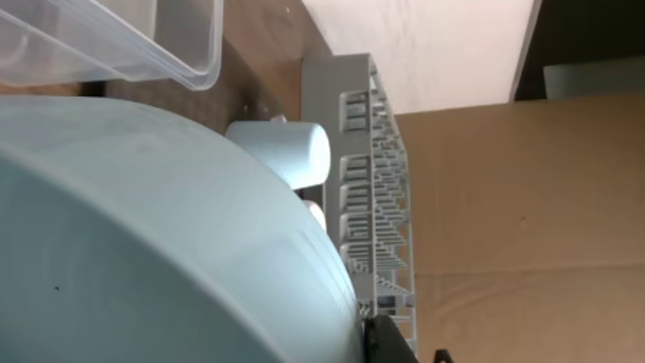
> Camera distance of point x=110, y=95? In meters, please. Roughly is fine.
Point x=110, y=95 appears at a camera distance of 0.29 meters.
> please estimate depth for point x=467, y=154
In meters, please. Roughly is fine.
Point x=467, y=154 has a depth from the camera of 1.14 meters.
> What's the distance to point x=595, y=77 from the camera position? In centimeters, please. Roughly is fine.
The camera sees point x=595, y=77 at a depth of 109 centimeters.
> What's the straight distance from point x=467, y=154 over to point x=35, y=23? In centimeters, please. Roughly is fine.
The 3D distance between point x=467, y=154 and point x=35, y=23 comes to 108 centimeters.
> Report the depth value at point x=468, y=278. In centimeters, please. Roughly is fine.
In camera coordinates, point x=468, y=278 has a depth of 109 centimeters.
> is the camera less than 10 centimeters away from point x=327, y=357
yes
